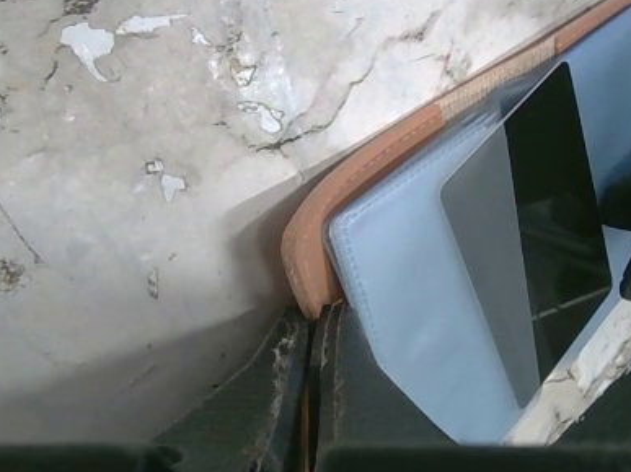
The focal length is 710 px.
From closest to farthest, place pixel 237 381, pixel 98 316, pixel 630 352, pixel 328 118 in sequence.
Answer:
pixel 237 381 → pixel 98 316 → pixel 328 118 → pixel 630 352

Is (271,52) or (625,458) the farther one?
(271,52)

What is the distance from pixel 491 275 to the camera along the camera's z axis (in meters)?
0.174

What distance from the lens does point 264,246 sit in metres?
0.144

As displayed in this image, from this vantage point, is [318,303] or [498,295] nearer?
[318,303]

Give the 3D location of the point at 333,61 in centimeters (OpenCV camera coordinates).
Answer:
(0.4, -3.5, 14.2)

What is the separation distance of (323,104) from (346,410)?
0.074 meters

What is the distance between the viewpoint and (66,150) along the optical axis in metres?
0.114

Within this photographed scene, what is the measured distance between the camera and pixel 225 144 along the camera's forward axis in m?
0.132

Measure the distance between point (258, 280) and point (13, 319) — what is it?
1.85 inches

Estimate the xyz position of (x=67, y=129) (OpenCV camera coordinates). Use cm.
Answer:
(-3.9, -1.7, 11.3)

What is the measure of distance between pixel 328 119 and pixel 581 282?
103mm

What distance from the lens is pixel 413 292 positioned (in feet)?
0.514

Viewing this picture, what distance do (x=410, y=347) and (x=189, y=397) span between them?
0.050 meters

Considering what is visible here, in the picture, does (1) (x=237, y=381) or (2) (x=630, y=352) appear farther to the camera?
(2) (x=630, y=352)

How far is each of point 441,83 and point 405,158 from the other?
22 mm

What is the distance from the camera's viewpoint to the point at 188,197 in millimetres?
130

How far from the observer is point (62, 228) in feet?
0.384

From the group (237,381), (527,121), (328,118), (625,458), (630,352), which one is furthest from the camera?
(630,352)

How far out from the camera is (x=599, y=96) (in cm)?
19.2

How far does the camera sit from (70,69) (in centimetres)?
11.1

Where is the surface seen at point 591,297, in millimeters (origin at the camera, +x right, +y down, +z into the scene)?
(84, 19, 211)
